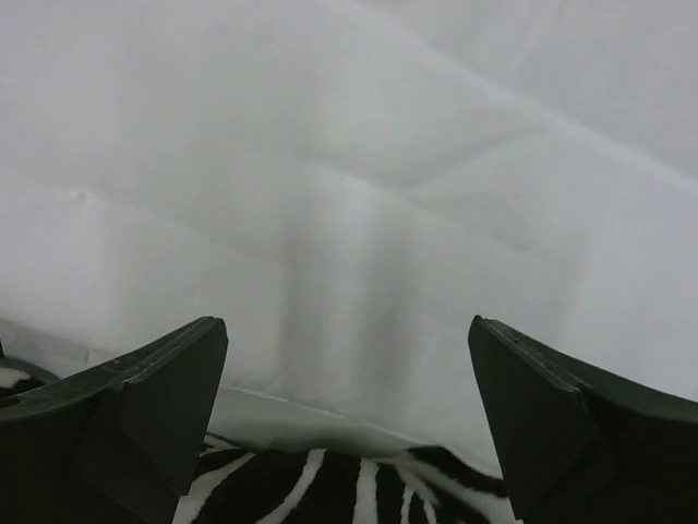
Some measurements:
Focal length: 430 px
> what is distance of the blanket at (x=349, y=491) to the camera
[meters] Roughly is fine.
I'd say 0.31 m.
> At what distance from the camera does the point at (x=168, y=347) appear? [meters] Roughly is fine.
Roughly 0.10 m.
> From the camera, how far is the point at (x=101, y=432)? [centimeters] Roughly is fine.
About 7 cm.
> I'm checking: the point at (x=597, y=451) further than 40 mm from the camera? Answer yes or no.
Yes
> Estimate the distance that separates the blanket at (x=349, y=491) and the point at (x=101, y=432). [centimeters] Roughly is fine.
Looks like 28 cm.
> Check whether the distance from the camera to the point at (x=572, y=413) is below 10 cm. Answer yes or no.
Yes
